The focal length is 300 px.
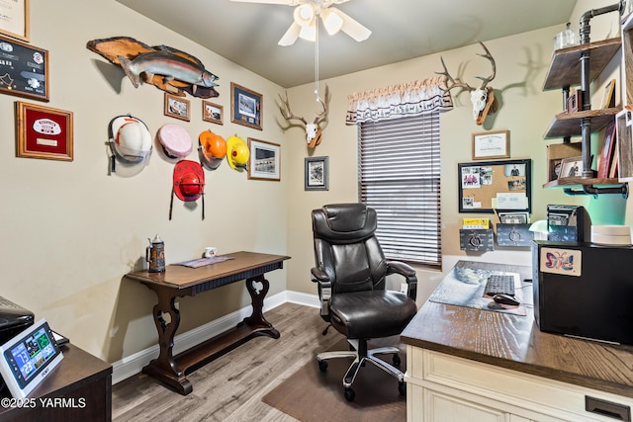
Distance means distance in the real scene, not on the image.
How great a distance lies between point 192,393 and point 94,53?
2.34 metres

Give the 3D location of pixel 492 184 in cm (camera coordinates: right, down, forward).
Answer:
(152, -23, 255)

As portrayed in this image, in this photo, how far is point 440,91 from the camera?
2.74m

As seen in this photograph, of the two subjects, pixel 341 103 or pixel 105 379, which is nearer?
pixel 105 379

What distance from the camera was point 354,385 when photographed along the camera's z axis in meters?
2.01

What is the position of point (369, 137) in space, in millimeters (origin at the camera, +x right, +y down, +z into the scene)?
(576, -797, 3221)

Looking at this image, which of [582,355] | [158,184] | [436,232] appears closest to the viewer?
[582,355]

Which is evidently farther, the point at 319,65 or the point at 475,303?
the point at 319,65

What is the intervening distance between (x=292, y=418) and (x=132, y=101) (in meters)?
2.39

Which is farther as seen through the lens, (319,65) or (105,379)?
(319,65)

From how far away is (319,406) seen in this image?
1.81 metres

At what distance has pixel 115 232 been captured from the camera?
2.08m

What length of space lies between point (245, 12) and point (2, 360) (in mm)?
2333

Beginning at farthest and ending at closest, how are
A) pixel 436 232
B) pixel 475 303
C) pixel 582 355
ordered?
pixel 436 232 → pixel 475 303 → pixel 582 355

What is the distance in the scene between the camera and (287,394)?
1.92m

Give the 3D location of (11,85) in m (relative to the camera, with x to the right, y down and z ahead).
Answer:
(-1.68, -0.69, 1.63)

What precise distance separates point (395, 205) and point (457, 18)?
5.48ft

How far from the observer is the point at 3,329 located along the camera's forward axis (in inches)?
37.4

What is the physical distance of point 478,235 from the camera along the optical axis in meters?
2.59

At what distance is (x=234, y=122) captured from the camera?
2955mm

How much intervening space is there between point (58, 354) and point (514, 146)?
124 inches

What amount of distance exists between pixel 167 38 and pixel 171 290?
1.99 m

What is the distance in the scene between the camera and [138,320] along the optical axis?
221 cm
